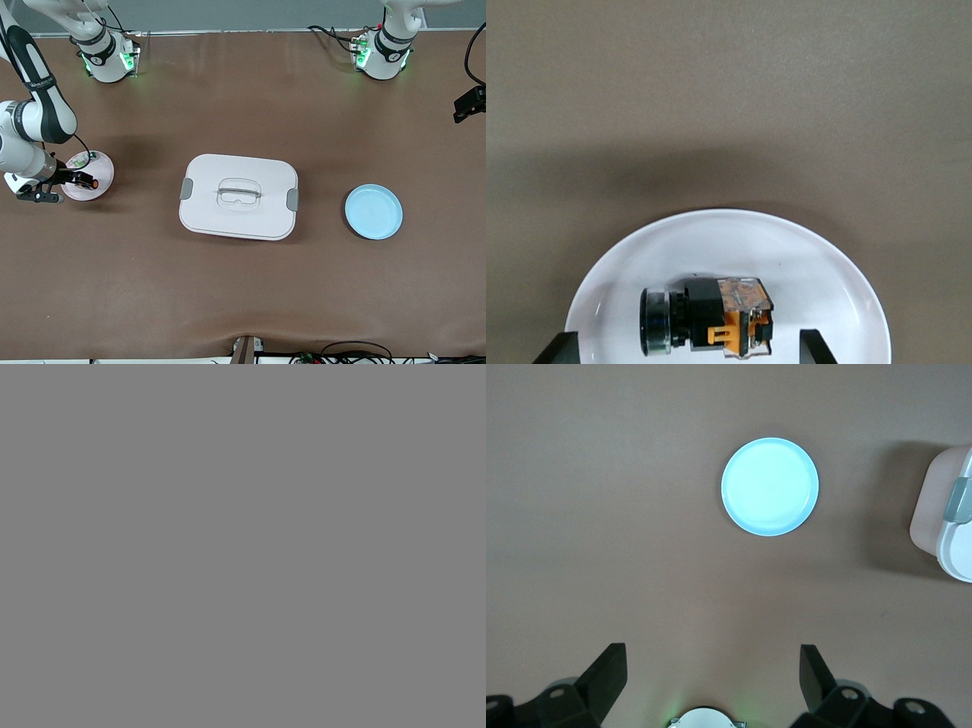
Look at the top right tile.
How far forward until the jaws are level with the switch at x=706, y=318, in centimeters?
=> 2.1 centimeters
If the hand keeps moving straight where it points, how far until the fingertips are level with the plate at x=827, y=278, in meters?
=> 0.048 meters
